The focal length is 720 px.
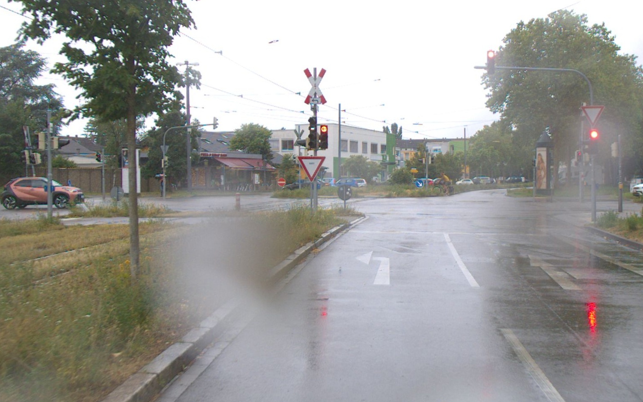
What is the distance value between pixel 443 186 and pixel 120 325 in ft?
173

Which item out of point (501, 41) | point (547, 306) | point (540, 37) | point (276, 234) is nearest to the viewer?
point (547, 306)

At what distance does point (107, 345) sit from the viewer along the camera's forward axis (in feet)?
20.0

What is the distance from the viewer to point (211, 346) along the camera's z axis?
6.77m

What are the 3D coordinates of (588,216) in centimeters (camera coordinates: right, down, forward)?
(1025, 59, 2722)

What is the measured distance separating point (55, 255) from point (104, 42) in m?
6.60

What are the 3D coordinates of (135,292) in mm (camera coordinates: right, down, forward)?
(-1923, 899, 7681)

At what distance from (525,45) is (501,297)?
198ft

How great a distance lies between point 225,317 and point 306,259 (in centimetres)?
658

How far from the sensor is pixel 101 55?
27.5ft

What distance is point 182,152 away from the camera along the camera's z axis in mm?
69180

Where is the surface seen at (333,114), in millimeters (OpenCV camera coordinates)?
(421, -2987, 26089)

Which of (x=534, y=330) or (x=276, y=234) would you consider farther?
(x=276, y=234)

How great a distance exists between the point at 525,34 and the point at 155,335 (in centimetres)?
6691

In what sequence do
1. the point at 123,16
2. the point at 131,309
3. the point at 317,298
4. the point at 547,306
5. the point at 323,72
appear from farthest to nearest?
the point at 323,72, the point at 317,298, the point at 547,306, the point at 123,16, the point at 131,309

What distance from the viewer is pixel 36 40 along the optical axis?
26.6 ft

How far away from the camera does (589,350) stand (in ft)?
83.8

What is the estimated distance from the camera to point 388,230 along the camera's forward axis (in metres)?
21.1

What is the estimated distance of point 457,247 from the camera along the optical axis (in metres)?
16.5

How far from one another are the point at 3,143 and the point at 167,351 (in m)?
61.6

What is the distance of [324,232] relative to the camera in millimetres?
18607

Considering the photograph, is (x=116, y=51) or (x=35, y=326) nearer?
(x=35, y=326)

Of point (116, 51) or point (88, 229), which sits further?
point (88, 229)
